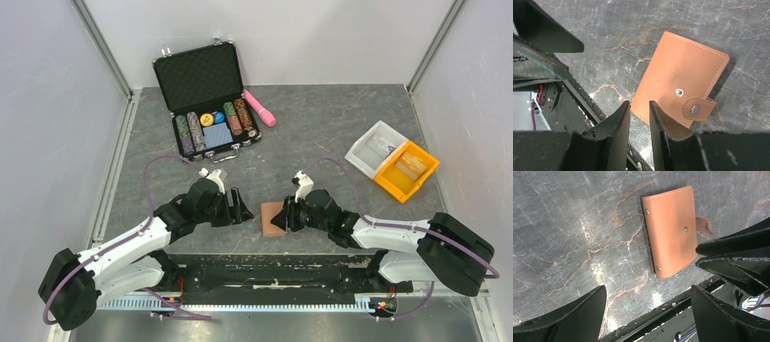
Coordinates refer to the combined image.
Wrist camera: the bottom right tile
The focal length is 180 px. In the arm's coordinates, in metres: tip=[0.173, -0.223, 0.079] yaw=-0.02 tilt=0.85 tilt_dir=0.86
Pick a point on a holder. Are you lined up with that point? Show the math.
Holder: pixel (672, 231)
Going straight down, the gripper lands at: (612, 270)
Offset right in the picture ≈ 0.074 m
Offset up in the picture ≈ 0.043 m
Picture right, in the arm's axes = (cos(yaw), sin(yaw)) = (cos(-0.02), sin(-0.02)) = (1.000, -0.020)
Picture up, in the arm's axes = (-sin(yaw), cos(yaw)) = (0.020, 1.000)
Move = offset right × picture right + offset up × picture up = 0.074 × (1.000, -0.020) + 0.043 × (0.020, 1.000) = (0.075, 0.042) m
Target = tip + move = (0.173, -0.223) + (0.075, 0.042) = (0.248, -0.181) m
Length of the move = √(0.075² + 0.042²) = 0.086 m
Lined up (within 0.02 m)? 0.086 ≥ 0.02, so no
